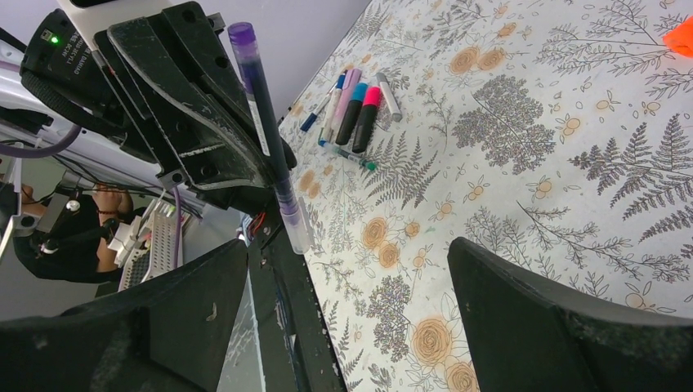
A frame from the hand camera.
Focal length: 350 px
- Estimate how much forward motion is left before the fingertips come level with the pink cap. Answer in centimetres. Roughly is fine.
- around 37 cm
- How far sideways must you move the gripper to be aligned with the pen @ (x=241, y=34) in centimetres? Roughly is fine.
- 4 cm left
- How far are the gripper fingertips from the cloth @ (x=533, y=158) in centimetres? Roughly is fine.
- around 24 cm
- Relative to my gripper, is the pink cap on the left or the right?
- right
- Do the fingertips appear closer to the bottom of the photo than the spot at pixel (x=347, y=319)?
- no
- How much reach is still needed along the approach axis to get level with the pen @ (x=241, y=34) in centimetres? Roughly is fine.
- around 4 cm
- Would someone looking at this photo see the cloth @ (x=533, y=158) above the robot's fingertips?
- yes
